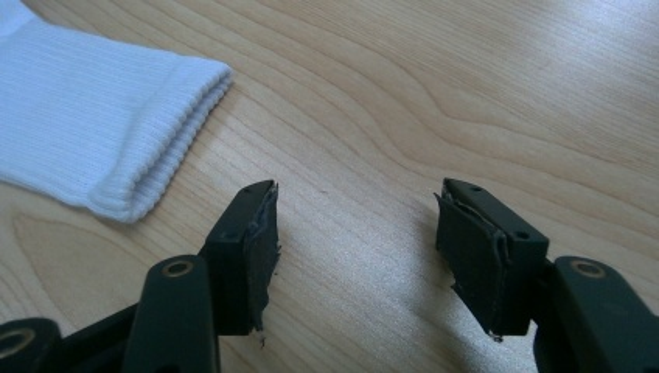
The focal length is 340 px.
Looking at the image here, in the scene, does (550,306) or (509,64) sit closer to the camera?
(550,306)

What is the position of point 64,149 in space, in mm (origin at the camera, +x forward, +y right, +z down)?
(126, -100, -14)

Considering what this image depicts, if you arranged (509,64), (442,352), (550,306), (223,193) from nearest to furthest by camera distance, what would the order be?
(550,306) → (442,352) → (223,193) → (509,64)

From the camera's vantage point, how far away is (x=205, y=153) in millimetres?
127

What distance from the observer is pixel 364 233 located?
0.112 m

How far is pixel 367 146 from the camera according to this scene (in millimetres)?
126

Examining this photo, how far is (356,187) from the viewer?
119mm

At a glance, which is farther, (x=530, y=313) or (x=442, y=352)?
(x=442, y=352)

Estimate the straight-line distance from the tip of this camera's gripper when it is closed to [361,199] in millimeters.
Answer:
6

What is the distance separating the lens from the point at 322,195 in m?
0.118

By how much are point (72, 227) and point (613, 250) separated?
0.180 m

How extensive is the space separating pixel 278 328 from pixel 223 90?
0.092 m

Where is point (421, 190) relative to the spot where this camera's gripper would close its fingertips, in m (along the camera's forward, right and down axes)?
(0.006, 0.024, -0.005)

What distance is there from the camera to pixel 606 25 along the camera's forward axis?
0.149 m

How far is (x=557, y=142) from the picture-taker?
12.5cm

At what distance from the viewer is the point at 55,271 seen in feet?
0.358

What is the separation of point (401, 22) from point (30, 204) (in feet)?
0.540

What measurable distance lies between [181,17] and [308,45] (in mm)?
64

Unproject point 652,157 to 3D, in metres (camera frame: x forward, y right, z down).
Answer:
(0.122, 0.117, -0.010)

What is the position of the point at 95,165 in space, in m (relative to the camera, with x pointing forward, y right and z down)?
(0.121, -0.084, -0.007)

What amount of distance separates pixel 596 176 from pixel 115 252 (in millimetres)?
168

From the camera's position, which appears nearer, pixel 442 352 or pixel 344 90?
pixel 442 352

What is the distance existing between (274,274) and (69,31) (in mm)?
147

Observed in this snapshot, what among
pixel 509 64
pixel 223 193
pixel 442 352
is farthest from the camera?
pixel 509 64

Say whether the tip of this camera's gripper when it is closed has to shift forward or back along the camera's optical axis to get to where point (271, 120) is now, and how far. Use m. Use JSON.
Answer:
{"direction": "forward", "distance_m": 0.020}

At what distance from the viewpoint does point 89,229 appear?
11.5 cm

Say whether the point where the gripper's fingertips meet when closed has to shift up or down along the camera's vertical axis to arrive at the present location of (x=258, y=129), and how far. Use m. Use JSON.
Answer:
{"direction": "up", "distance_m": 0.028}
